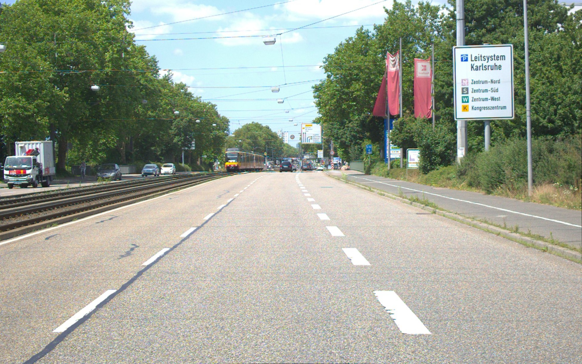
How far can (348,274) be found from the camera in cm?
1337

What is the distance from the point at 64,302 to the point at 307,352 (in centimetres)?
371

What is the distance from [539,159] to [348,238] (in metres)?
15.0

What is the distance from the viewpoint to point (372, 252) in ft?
54.1

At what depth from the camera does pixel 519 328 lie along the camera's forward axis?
9.08 meters

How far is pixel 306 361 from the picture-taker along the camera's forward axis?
301 inches

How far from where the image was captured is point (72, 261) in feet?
49.1

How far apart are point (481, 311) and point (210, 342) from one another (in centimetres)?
309

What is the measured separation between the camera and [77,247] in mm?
17090

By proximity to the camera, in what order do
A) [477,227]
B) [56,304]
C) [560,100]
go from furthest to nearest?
[560,100], [477,227], [56,304]

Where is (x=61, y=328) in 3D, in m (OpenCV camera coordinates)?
(-1.99, 1.31, 9.08)

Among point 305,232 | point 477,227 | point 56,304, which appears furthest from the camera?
point 477,227

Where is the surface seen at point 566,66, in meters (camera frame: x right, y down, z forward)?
(13.66, -5.46, 51.04)

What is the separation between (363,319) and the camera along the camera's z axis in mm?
9751

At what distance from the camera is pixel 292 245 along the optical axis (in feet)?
57.4

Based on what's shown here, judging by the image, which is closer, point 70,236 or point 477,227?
point 70,236

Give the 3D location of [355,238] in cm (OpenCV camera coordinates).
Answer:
(120, 110, 1892)

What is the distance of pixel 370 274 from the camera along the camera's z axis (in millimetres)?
13358

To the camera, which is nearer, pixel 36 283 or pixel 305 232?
pixel 36 283

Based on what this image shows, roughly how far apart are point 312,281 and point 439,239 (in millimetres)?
6828

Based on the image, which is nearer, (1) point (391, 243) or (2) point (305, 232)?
(1) point (391, 243)

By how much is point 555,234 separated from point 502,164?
19.6 m

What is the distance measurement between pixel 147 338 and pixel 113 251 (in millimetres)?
8168
